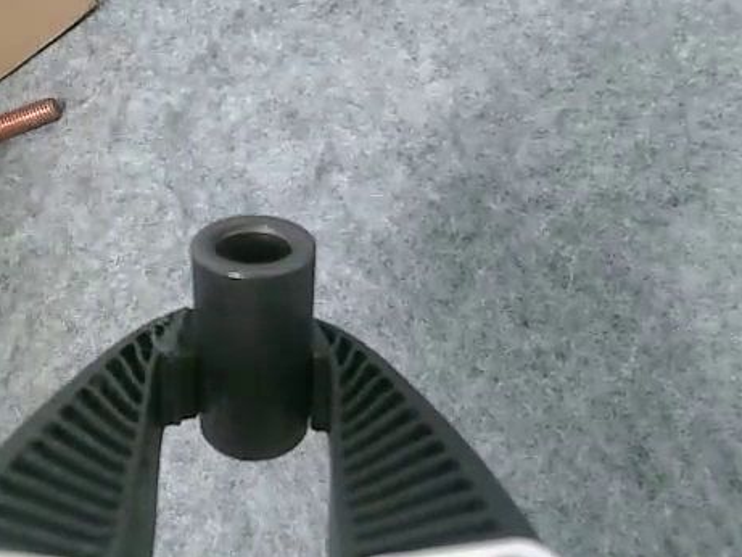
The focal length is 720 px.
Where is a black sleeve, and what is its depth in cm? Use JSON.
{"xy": [250, 327], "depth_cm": 11.2}
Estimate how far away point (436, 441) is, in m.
0.10
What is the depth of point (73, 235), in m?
0.27
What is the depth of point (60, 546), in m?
0.08
